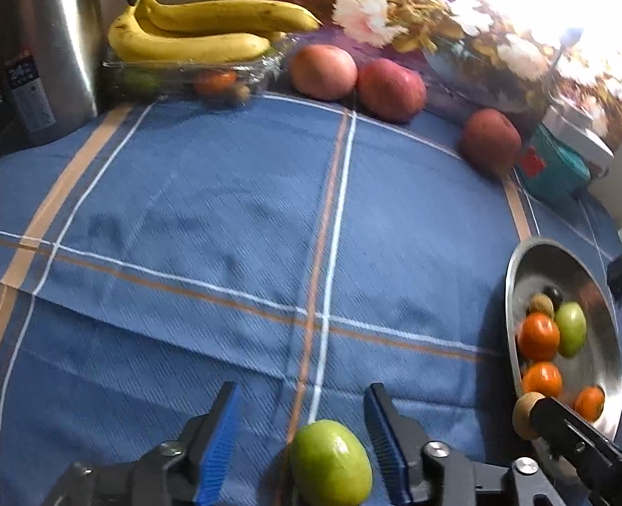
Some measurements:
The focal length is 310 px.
pixel (47, 250) observed depth: 0.168 meters
d(pixel (385, 229), pixel (294, 199)): 0.072 meters
closest to lens, pixel (150, 371) or pixel (180, 176): Pixel (150, 371)
pixel (294, 199) range from camera: 0.231 meters
